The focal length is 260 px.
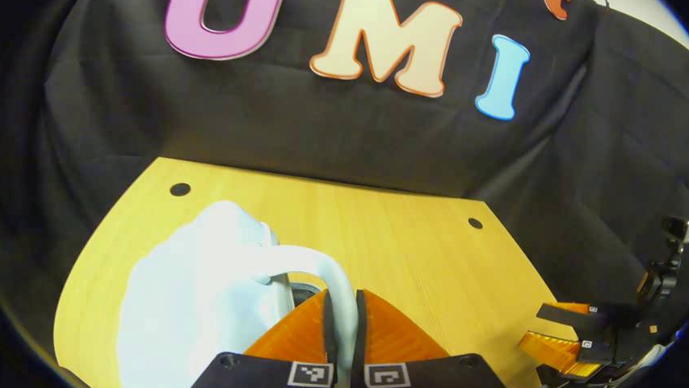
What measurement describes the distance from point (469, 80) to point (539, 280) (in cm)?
65.3

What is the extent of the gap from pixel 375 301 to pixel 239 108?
0.540 m

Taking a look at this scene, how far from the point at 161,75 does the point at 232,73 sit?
181mm

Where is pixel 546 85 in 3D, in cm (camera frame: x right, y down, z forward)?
(65.0, -39.6, 57.2)

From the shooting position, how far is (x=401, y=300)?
43.8 cm

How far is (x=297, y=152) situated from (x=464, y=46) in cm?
51.4

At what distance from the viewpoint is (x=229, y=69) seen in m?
0.441

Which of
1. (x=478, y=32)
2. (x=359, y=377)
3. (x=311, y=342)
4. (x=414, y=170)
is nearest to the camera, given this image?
(x=359, y=377)

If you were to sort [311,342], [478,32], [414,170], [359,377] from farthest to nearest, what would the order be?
[414,170] → [478,32] → [311,342] → [359,377]

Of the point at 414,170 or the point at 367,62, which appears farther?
the point at 414,170

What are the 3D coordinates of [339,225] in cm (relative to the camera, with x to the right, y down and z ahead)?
(-1.1, 7.9, 57.5)

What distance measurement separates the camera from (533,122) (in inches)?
26.34

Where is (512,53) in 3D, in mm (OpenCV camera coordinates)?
(453, -430, 491)

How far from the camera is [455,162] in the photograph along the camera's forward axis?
28.49 inches

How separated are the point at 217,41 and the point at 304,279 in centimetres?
54.3

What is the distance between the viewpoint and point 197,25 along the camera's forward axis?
34.5cm

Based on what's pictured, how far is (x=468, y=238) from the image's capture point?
2.114 ft

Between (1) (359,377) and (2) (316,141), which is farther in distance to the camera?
(2) (316,141)

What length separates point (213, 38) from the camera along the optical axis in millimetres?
376

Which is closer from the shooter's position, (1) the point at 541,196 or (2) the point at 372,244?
(2) the point at 372,244

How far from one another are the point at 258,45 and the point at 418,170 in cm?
55.5

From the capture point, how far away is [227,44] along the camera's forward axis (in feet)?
1.291

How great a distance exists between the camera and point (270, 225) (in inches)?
20.40
